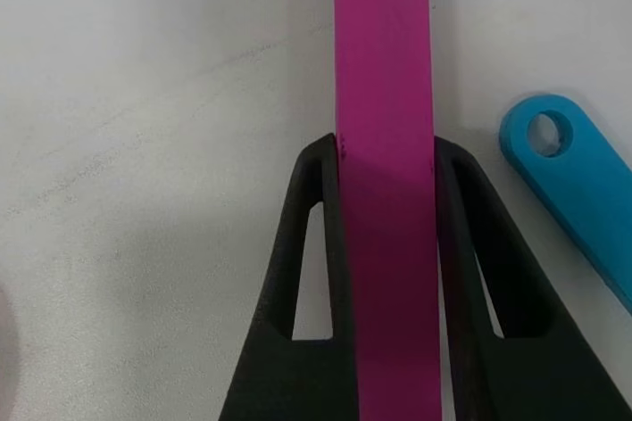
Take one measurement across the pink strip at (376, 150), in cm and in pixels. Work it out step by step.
Physical size ≈ 1.7 cm
Edges: (339, 152), (432, 149)
Size in pixels = √((432 − 339)² + (152 − 149)²) = 93 px
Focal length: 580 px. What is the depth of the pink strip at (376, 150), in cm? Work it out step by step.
Distance = focal length × physical size / size in pixels = 580 × 1.7 / 93 = 10.6 cm
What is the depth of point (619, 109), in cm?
11.6
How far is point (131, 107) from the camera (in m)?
0.12
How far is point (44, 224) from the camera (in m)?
0.11
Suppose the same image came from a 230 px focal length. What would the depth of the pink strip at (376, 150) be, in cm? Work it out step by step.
Distance = focal length × physical size / size in pixels = 230 × 1.7 / 93 = 4.2 cm
